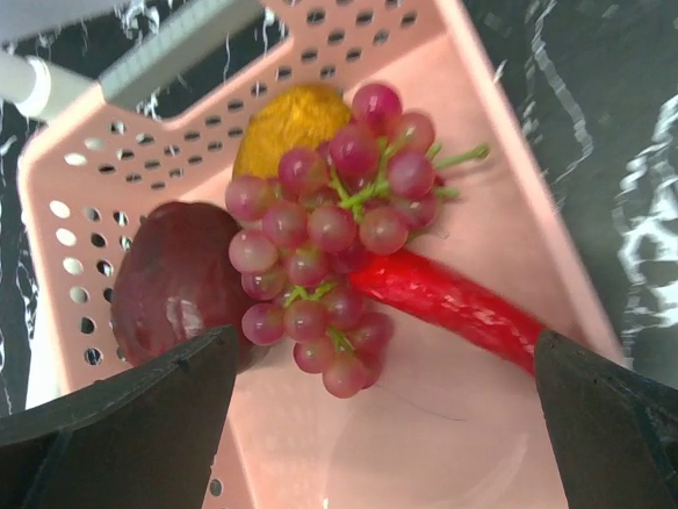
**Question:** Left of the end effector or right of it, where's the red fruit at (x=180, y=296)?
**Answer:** left

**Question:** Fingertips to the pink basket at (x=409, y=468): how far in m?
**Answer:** Approximately 0.107 m.

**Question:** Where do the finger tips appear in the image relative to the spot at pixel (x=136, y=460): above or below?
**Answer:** Above.

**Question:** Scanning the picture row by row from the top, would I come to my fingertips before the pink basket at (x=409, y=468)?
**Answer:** Yes.

